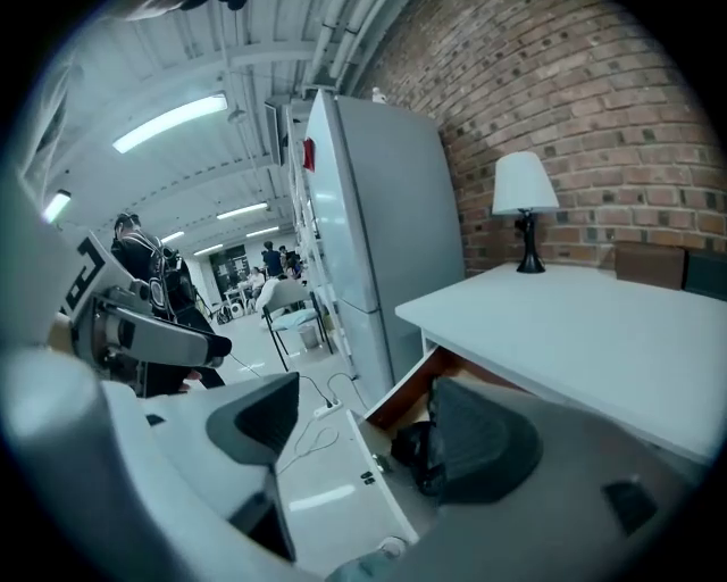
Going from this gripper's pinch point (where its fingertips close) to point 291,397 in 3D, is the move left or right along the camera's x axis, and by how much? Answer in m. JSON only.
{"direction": "left", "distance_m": 0.031}

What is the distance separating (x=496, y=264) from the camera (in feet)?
2.15

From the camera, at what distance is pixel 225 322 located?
11.295 feet

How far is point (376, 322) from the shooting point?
0.59 meters

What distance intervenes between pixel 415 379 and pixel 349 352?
80.5cm

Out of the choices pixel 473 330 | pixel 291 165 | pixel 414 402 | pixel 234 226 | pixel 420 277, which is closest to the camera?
pixel 473 330

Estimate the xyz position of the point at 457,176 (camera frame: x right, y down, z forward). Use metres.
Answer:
(0.457, -0.567, 0.690)

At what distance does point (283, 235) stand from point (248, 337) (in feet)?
8.16

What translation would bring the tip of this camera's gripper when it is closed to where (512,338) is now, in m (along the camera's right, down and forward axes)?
(0.232, 0.018, 0.100)

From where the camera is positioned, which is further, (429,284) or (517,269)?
(429,284)

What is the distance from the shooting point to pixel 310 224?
93.8cm

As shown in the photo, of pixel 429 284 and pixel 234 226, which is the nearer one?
pixel 429 284

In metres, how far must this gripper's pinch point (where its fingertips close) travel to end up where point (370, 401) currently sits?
1.07

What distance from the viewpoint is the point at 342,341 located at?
112.6cm

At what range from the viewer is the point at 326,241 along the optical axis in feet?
2.67

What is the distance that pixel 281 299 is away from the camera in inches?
63.60

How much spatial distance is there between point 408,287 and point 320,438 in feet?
3.08

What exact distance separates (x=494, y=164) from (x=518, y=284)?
539 mm

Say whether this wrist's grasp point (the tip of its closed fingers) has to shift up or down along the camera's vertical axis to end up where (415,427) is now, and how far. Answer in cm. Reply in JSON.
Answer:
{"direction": "down", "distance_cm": 22.2}

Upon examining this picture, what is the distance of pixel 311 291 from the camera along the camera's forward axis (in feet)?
5.21

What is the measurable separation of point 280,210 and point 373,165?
13.218 ft

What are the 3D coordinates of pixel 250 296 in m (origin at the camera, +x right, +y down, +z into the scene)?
(-2.906, 0.118, 3.877)

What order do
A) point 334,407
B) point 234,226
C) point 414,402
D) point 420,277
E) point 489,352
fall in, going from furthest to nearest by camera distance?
point 234,226 → point 334,407 → point 420,277 → point 414,402 → point 489,352

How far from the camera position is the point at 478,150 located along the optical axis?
53.7cm

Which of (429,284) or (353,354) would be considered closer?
(429,284)

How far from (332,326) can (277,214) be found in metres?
3.45

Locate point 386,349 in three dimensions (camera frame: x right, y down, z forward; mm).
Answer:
(85, 223, 633)
